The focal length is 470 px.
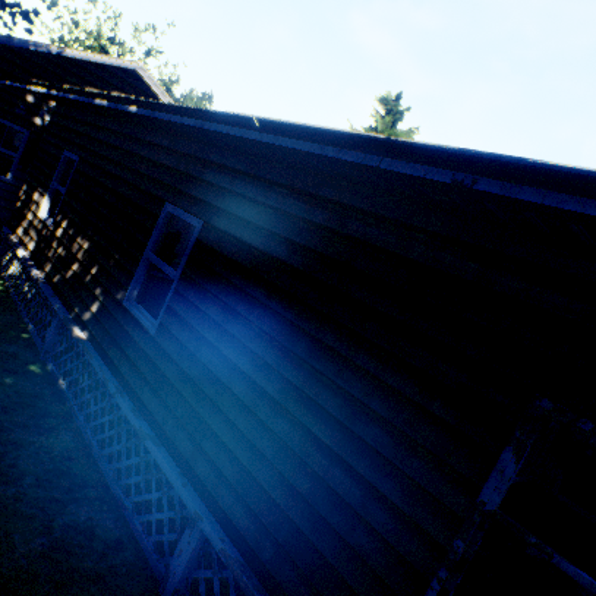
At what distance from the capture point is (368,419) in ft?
12.4

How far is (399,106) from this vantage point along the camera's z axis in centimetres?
2660

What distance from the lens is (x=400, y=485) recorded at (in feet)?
11.6

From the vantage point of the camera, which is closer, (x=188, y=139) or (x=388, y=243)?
(x=388, y=243)

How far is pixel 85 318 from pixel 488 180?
6.59m

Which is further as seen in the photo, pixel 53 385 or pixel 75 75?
pixel 75 75

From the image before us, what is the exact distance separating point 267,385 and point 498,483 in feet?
6.71

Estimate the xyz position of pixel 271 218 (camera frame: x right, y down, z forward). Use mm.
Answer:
(-290, -845, 4933)

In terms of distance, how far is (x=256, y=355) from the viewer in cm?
466

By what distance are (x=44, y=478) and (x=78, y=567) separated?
131 centimetres

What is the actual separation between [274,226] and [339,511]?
2.69 metres

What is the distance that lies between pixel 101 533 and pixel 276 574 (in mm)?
2290

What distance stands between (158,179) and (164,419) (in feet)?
11.4

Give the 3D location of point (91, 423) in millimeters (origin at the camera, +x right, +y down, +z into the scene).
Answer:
(-2978, 1812, 6531)

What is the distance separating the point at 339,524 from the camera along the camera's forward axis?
12.3ft

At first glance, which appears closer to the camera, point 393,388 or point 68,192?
point 393,388

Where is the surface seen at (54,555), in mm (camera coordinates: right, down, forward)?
(-2419, 2558, 4534)

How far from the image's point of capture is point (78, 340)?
6962 mm

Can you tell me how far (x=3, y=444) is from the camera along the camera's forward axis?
18.2 ft

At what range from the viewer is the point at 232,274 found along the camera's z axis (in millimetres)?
5147

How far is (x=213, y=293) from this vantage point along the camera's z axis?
5.29 m

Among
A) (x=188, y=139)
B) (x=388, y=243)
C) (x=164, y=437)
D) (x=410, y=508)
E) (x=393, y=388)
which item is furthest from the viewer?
(x=188, y=139)

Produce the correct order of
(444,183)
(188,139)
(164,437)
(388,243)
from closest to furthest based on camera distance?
1. (444,183)
2. (388,243)
3. (164,437)
4. (188,139)
